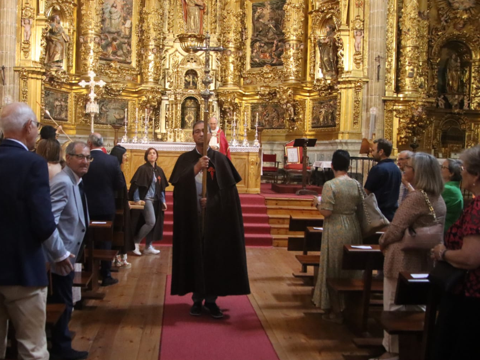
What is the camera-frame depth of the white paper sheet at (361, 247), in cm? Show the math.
Opposite edges: (351, 247), (371, 247)
Actual size across the line of sight ≈ 19.2 cm
Size in pixels = 371 - 351 = 20 px
Focal length ≈ 520 px
Depth = focal length × actual size / size in pixels = 520 × 19.2 / 20 = 499.2 cm
